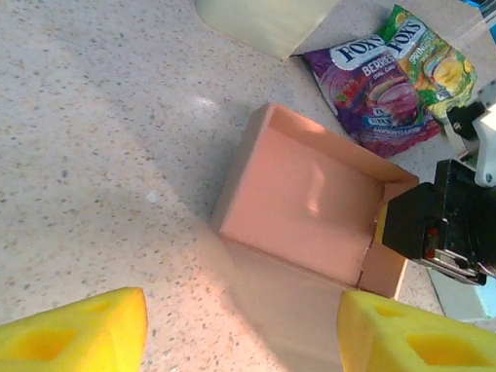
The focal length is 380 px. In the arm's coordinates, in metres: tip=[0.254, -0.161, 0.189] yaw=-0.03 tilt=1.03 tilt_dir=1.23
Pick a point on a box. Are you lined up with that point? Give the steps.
Box: at (305, 193)
Where the gripper would land, going straight down: (112, 344)
Error right in the image ~ 0.128 m
Error up in the image ~ 0.116 m
Image right, in the arm's axes = (cos(yaw), sin(yaw)) = (cos(-0.03), sin(-0.03)) = (1.000, -0.030)
Image up, in the arm's axes = (-sin(yaw), cos(yaw)) = (0.030, 1.000)
Move = error right * image right + error up * image up = 0.128 * (1.000, -0.030) + 0.116 * (0.030, 1.000) = (0.131, 0.112) m
Target = tip + move = (0.254, -0.161) + (0.131, 0.112) = (0.385, -0.049) m
Distance to move = sqrt(0.131**2 + 0.112**2) = 0.172 m
Lined up (within 0.02 m)? 0.172 >= 0.02, so no
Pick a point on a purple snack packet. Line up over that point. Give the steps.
Purple snack packet: at (367, 91)
Where the gripper would land, going straight down: (112, 344)
Error right in the image ~ 0.222 m
Error up in the image ~ 0.258 m
Image right, in the arm's axes = (cos(yaw), sin(yaw)) = (cos(-0.03), sin(-0.03)) = (1.000, -0.030)
Image up, in the arm's axes = (-sin(yaw), cos(yaw)) = (0.030, 1.000)
Move = error right * image right + error up * image up = 0.222 * (1.000, -0.030) + 0.258 * (0.030, 1.000) = (0.230, 0.251) m
Target = tip + move = (0.254, -0.161) + (0.230, 0.251) = (0.484, 0.090) m
Distance to move = sqrt(0.230**2 + 0.251**2) = 0.340 m
Lined up before the move (within 0.02 m)? 0.340 >= 0.02, so no
